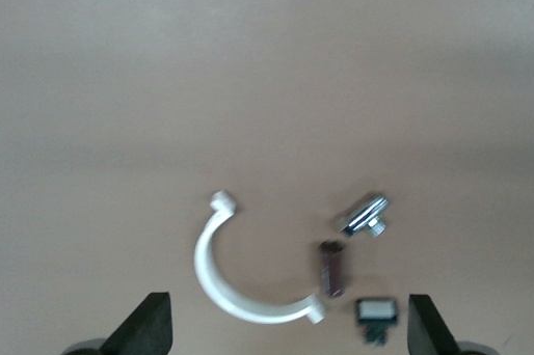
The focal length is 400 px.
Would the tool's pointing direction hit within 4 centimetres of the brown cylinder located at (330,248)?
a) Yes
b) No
b) No
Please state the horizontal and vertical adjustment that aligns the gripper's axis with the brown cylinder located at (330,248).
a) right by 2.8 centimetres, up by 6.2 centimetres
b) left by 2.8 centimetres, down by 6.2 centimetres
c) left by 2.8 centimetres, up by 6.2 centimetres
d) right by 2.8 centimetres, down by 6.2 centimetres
d) right by 2.8 centimetres, down by 6.2 centimetres
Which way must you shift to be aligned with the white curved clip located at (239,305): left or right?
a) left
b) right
a) left
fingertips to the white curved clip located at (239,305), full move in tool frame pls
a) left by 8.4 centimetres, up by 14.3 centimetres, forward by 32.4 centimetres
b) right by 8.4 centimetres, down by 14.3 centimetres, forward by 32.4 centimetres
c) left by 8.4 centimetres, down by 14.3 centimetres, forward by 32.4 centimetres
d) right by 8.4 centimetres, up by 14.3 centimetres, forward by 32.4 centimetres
c) left by 8.4 centimetres, down by 14.3 centimetres, forward by 32.4 centimetres
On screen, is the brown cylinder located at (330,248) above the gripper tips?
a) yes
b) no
a) yes
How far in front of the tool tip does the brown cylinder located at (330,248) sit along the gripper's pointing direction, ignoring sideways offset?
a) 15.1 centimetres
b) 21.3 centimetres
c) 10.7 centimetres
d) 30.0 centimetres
d) 30.0 centimetres
